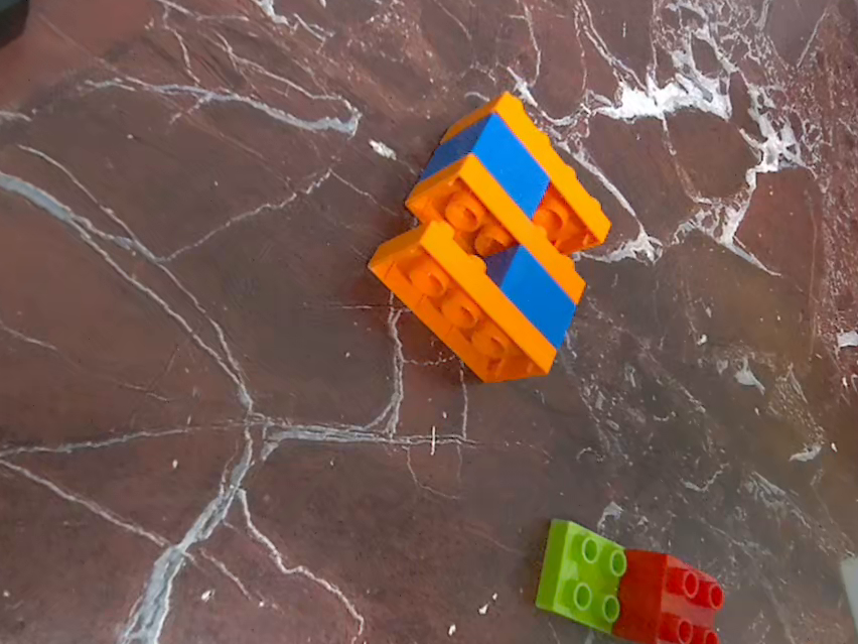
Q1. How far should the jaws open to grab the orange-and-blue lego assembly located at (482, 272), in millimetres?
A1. 75

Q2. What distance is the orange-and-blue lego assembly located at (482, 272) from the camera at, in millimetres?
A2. 219

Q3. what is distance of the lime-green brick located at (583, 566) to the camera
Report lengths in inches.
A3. 10.1

